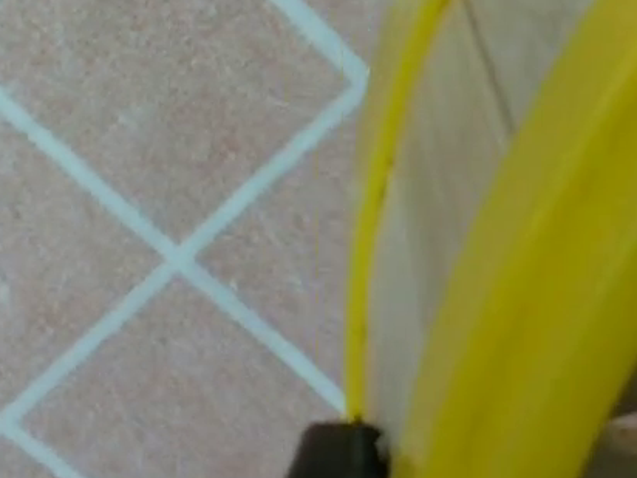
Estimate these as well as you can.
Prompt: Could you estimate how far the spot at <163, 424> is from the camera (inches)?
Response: 9.3 inches

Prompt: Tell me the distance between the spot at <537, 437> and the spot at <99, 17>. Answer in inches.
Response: 5.7 inches

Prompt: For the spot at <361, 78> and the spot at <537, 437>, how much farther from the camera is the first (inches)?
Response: 5.5 inches

